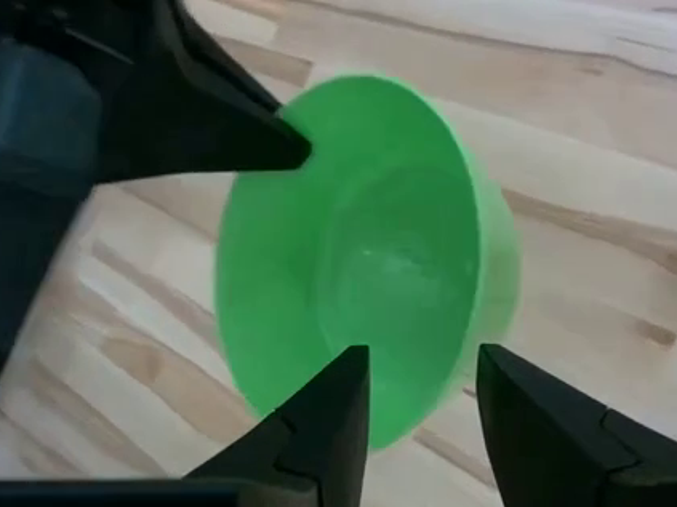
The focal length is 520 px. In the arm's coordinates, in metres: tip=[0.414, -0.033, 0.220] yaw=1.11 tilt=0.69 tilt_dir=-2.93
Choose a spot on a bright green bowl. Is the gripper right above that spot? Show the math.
Bright green bowl: pixel (370, 258)
Where the gripper would land: (578, 371)
Offset right in the picture ≈ -0.058 m
Offset up in the picture ≈ 0.046 m
Picture right, in the arm's axes = (cos(yaw), sin(yaw)) = (cos(1.11), sin(1.11)) = (0.445, 0.896)
Picture up, in the arm's axes = (-sin(yaw), cos(yaw)) = (-0.896, 0.445)
Move = offset right × picture right + offset up × picture up = -0.058 × (0.445, 0.896) + 0.046 × (-0.896, 0.445) = (-0.067, -0.031) m
New position = tip + move = (0.414, -0.033) + (-0.067, -0.031) = (0.347, -0.064) m
Distance to move = √((-0.067)² + (-0.031)²) = 0.074 m
Lined up (within 0.02 m)? 0.074 ≥ 0.02, so no
